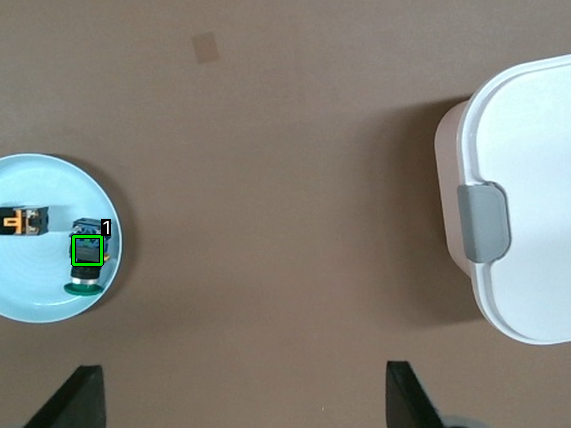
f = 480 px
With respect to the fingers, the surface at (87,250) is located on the left.
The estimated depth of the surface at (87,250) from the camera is 49.7 centimeters.
